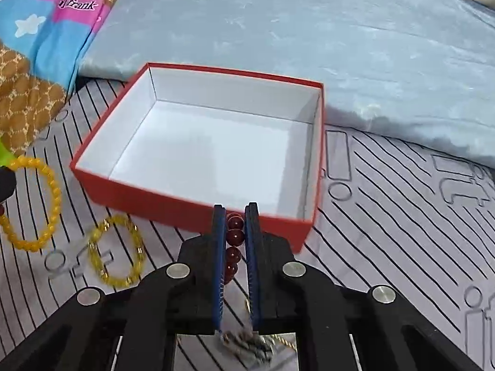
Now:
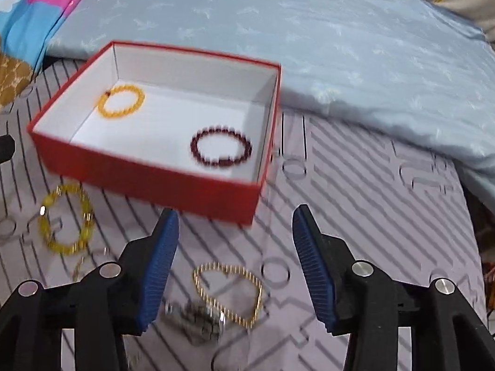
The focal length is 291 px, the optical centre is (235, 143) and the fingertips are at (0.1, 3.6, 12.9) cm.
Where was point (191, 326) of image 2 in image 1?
[245, 353]
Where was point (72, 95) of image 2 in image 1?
[111, 125]
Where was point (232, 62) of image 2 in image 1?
[274, 82]
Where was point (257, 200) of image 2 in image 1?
[309, 227]
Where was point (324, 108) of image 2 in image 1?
[366, 124]
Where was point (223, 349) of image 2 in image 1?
out of view
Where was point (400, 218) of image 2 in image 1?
[440, 236]
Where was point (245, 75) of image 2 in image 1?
[287, 95]
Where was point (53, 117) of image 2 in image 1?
[93, 151]
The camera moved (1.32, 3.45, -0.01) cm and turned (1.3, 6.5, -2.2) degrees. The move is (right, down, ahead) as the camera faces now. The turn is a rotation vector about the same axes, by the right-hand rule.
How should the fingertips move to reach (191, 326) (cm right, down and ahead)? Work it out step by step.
In image 1: (245, 353)
Lens distortion: too large to triangulate
Depth by eye ≈ 18.2 cm
Right of the camera ≈ -3.3 cm
Down from the camera ≈ 13.6 cm
Offset = (right, down, depth) - fingertips = (-3.3, 13.6, 18.2) - (0.1, 3.6, 12.9) = (-3.4, 10.0, 5.3) cm
Would the fingertips close on that exact spot? no
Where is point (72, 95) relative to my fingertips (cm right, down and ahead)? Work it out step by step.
In image 1: (111, 125)
Lens distortion: too large to triangulate
Depth by eye ≈ 29.0 cm
Right of the camera ≈ -18.7 cm
Down from the camera ≈ -5.5 cm
Offset = (right, down, depth) - fingertips = (-18.7, -5.5, 29.0) - (0.1, 3.6, 12.9) = (-18.8, -9.1, 16.1) cm
Would the fingertips close on that exact spot? no
